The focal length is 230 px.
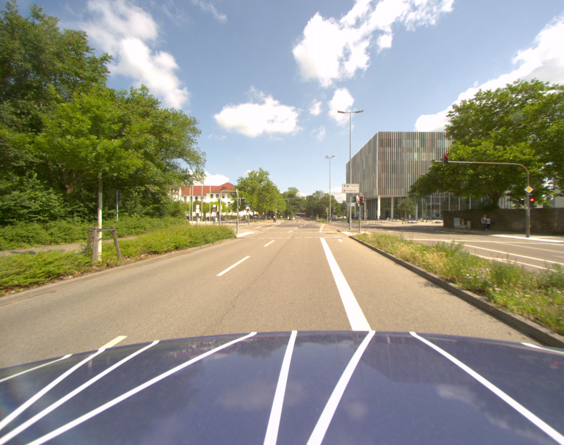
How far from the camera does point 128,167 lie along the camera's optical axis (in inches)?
274

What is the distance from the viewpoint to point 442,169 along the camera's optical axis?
79.3 feet

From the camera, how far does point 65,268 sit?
585 cm

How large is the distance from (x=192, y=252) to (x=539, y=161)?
28.3m

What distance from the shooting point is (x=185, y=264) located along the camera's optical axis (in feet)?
27.4

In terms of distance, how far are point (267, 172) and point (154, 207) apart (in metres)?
38.0

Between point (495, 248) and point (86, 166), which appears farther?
point (495, 248)

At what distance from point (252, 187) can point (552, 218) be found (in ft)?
158

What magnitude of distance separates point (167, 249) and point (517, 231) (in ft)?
98.5

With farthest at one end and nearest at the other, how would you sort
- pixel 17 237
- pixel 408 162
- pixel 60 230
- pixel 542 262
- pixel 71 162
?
pixel 408 162 → pixel 60 230 → pixel 17 237 → pixel 542 262 → pixel 71 162

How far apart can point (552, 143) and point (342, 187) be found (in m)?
19.0

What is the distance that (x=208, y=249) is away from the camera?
11948mm

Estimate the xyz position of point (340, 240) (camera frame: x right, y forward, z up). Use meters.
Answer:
(3.69, 14.10, -1.13)

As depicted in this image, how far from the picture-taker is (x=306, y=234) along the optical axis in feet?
64.5

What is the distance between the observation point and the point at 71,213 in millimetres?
14235

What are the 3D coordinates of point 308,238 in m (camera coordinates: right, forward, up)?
(1.99, 16.55, -1.10)

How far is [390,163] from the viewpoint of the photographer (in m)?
69.3

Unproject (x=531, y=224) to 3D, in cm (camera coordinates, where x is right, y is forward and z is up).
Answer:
(2311, 1998, -16)

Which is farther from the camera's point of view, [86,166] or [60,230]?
[60,230]

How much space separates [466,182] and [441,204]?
53.3 metres

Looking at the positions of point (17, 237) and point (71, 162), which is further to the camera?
point (17, 237)

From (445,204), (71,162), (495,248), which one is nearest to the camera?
(71,162)

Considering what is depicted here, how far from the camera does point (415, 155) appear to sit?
226 ft
